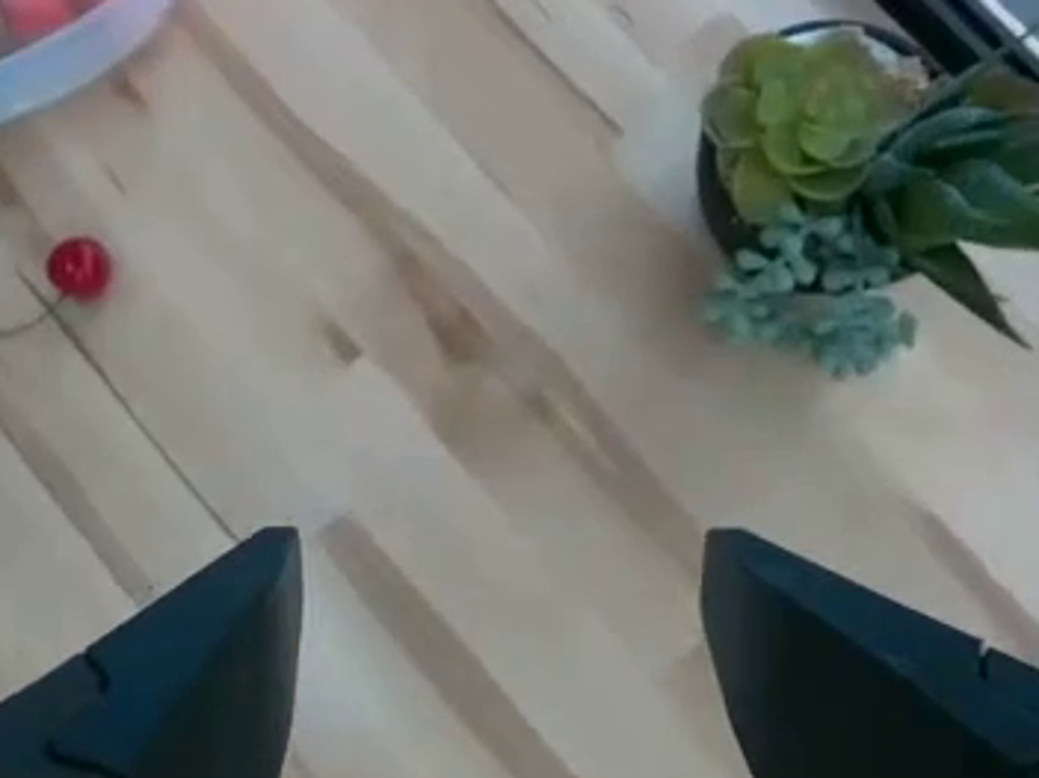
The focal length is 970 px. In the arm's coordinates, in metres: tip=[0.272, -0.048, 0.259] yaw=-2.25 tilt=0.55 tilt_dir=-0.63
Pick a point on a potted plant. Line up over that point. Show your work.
Potted plant: pixel (877, 161)
Where the gripper would land: (485, 588)
Error right in the image ≈ 0.129 m
Error up in the image ≈ 0.140 m
Image right, in the arm's axes = (cos(yaw), sin(yaw)) = (cos(-2.25), sin(-2.25)) = (-0.628, -0.778)
Image up, in the arm's axes = (-sin(yaw), cos(yaw)) = (0.778, -0.628)
Move = error right * image right + error up * image up = 0.129 * (-0.628, -0.778) + 0.140 * (0.778, -0.628) = (0.028, -0.188) m
New position = tip + move = (0.272, -0.048) + (0.028, -0.188) = (0.300, -0.236) m
Distance to move = sqrt(0.028^2 + (-0.188)^2) = 0.190 m
Lined up before moving (within 0.02 m)? 0.190 >= 0.02, so no
